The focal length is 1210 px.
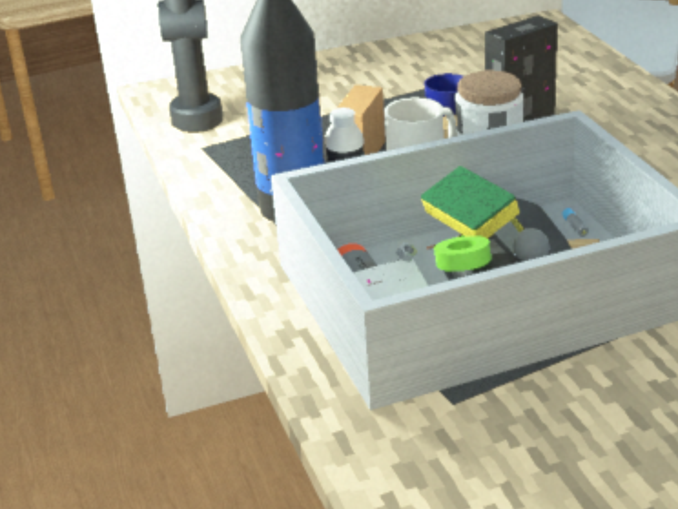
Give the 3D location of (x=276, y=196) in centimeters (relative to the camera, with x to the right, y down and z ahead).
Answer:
(-7.1, -6.6, 139.7)

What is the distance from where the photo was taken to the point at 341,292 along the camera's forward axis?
3.988ft

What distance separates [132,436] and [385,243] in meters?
0.937

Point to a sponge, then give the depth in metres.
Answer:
[471, 203], 1.336 metres

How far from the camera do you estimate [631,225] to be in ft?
4.618

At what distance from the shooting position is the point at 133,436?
223.9cm

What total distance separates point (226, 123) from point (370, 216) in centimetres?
42.8

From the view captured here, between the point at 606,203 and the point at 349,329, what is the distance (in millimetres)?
416

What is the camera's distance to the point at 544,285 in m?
1.214

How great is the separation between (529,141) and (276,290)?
1.182ft

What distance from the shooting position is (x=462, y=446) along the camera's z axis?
1160mm

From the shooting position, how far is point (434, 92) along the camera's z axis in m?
1.669

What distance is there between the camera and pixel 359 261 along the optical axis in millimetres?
1359

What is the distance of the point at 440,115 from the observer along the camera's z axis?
5.026 feet

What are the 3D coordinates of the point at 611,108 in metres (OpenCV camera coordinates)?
(0.403, -0.217, 1.772)

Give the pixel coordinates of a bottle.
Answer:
(279, 86)
